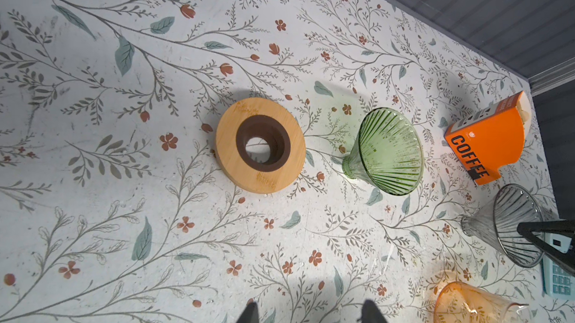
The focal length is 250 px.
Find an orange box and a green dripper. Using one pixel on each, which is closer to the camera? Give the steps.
Orange box: pixel (486, 139), depth ~ 41.8 cm
Green dripper: pixel (383, 160), depth ~ 33.2 cm
Comparison: 33.2 < 41.8
Closer to the camera: green dripper
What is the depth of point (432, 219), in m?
0.404
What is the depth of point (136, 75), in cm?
25.5
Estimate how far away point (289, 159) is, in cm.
28.3
